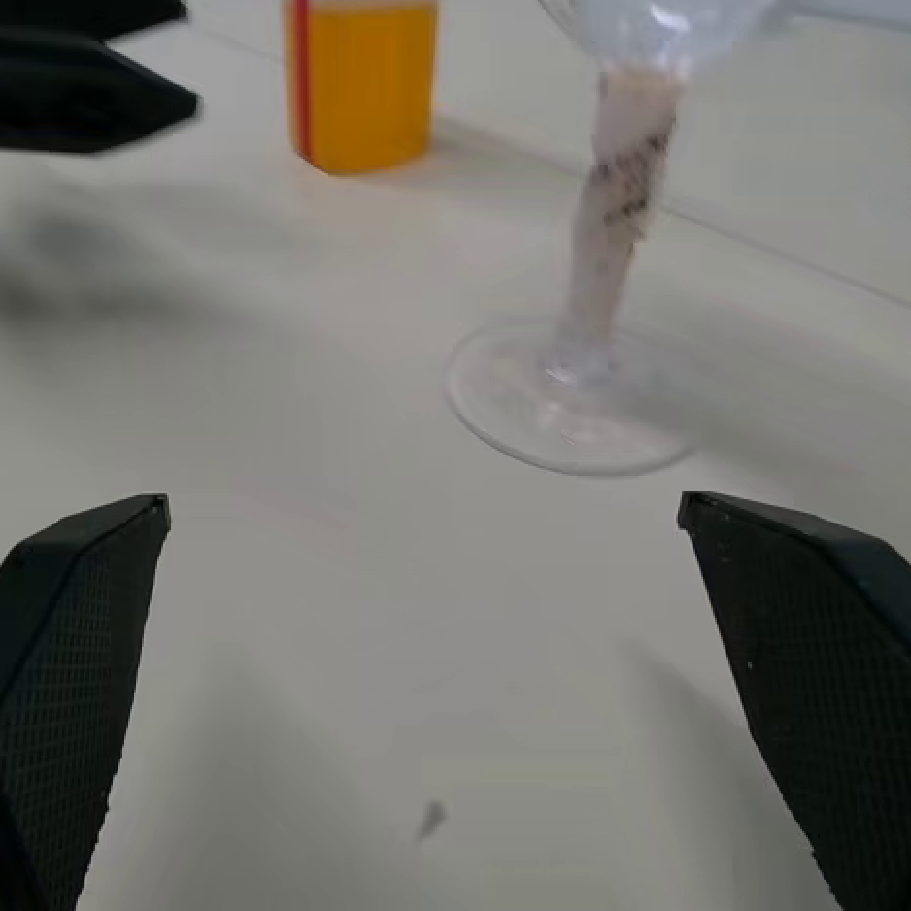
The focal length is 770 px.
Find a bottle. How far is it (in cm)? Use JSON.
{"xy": [362, 35], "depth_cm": 29.6}
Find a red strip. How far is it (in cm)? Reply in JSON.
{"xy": [302, 32], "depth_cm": 29.7}
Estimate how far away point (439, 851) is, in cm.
11.3
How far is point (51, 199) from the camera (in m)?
0.30
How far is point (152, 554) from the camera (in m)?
0.10
